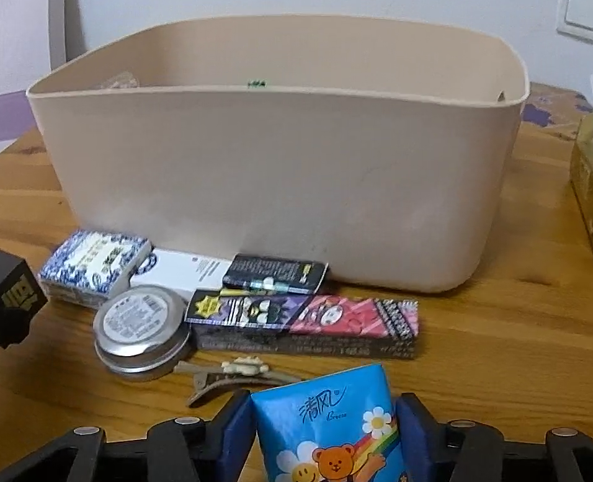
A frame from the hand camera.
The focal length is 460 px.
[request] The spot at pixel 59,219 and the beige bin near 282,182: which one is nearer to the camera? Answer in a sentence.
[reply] Looking at the spot at pixel 59,219 and the beige bin near 282,182, the camera sits closer to the beige bin near 282,182.
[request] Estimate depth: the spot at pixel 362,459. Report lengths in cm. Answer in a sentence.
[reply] In this image, the depth of the spot at pixel 362,459 is roughly 11.9cm.
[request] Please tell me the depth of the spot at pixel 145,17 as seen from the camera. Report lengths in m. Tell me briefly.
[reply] The spot at pixel 145,17 sits 0.701m from the camera.
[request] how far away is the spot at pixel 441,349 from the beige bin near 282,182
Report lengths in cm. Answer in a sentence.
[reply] The direct distance between the beige bin near 282,182 and the spot at pixel 441,349 works out to 11.5cm.
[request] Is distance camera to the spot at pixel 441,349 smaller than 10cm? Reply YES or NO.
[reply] NO
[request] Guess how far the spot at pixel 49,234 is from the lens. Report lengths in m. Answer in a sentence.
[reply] Relative to the camera, the spot at pixel 49,234 sits at a depth of 0.334m.
